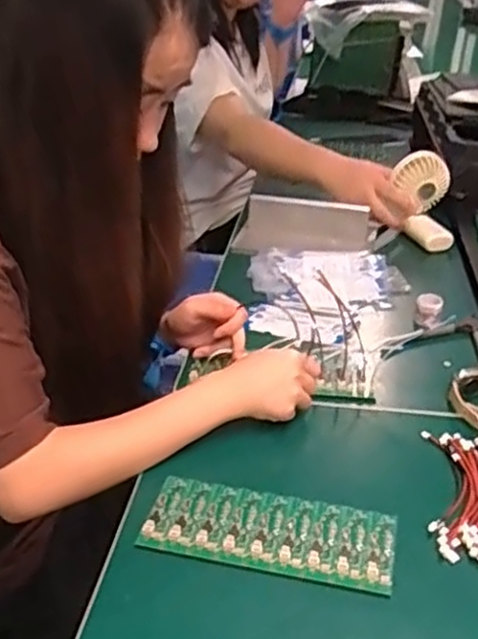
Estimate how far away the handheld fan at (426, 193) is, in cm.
103.3
